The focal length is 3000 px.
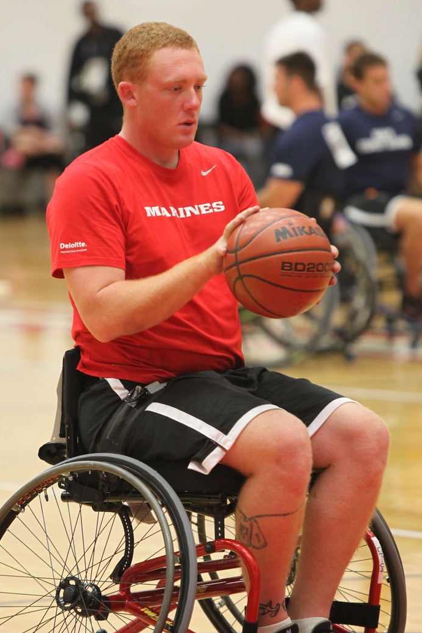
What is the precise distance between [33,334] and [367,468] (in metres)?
11.2

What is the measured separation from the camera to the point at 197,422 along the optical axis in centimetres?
510

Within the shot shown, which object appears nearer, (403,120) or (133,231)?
(133,231)

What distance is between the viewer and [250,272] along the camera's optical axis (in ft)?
16.7

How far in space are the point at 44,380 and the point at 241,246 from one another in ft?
28.1

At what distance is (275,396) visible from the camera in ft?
17.9

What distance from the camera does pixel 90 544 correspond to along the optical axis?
25.6ft

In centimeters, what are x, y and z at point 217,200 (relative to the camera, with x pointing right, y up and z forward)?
(1, 22, 571)

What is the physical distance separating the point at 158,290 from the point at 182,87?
53 centimetres

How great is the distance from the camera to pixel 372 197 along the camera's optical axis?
14.8 m

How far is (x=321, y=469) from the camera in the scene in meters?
5.32

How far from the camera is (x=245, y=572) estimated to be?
5.06 m

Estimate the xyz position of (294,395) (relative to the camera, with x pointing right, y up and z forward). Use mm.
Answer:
(152, -143, 5416)

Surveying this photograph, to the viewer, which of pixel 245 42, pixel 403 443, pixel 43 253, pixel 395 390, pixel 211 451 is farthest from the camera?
pixel 245 42

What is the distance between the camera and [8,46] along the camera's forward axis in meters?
30.4

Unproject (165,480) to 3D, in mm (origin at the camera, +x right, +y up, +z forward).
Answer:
(-77, -279, 5114)

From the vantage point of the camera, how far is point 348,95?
83.1 feet

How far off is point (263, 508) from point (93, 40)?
2126 centimetres

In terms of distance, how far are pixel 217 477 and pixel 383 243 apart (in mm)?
9699

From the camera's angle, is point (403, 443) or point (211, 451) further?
point (403, 443)

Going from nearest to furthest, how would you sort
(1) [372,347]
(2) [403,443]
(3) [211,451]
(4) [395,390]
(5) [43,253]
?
(3) [211,451], (2) [403,443], (4) [395,390], (1) [372,347], (5) [43,253]

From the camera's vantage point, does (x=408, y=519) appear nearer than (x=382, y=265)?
Yes

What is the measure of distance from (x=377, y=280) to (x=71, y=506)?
5.31 metres
